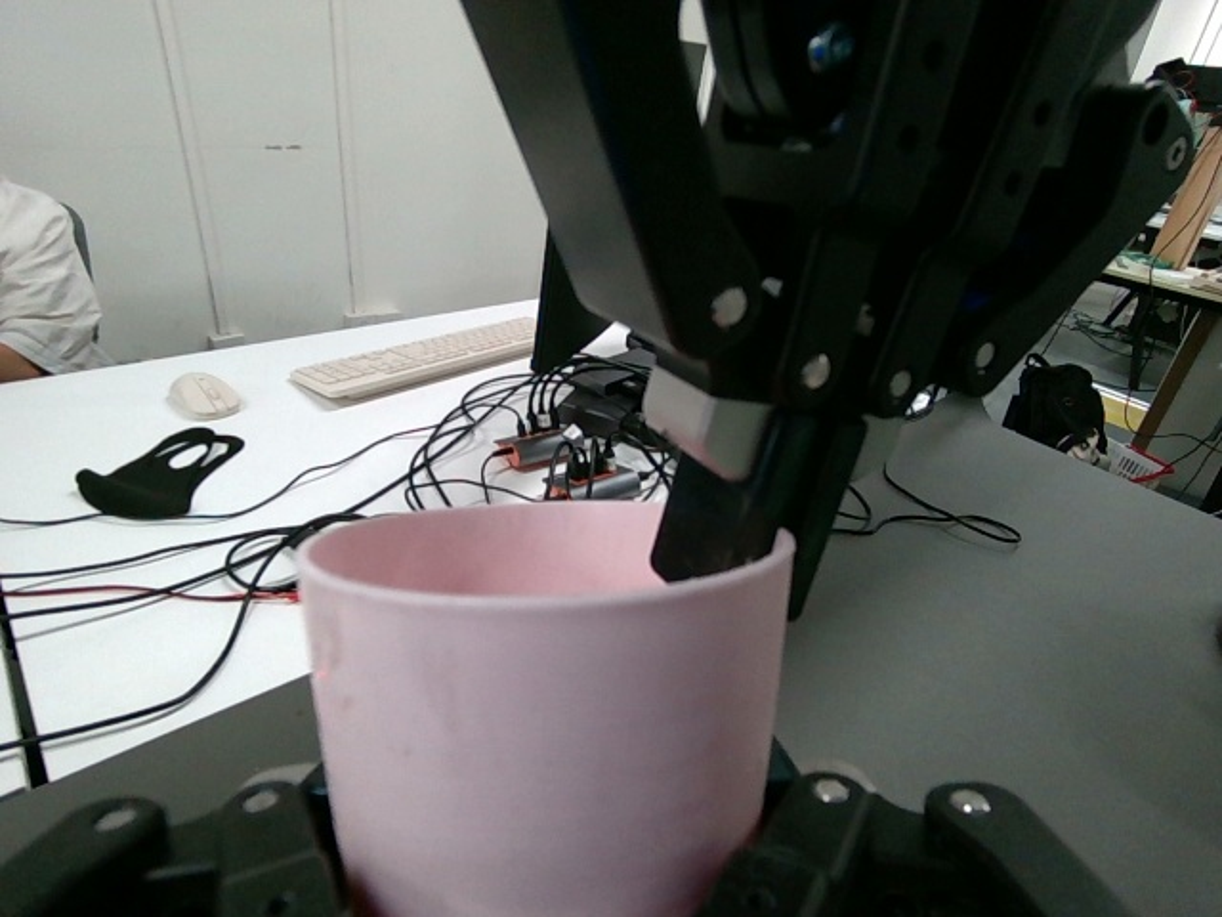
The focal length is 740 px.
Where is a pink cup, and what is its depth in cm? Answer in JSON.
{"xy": [545, 715], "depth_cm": 8.1}
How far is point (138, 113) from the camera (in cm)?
173.7
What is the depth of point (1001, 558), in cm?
81.6
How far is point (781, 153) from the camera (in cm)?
11.6
